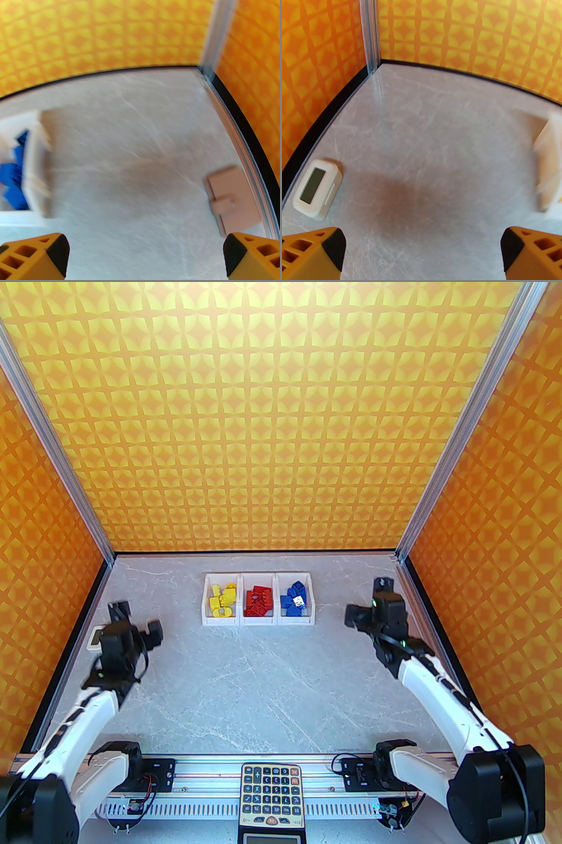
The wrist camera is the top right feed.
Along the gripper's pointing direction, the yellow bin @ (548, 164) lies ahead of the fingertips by 12.6 centimeters.
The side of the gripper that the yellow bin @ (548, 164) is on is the right.
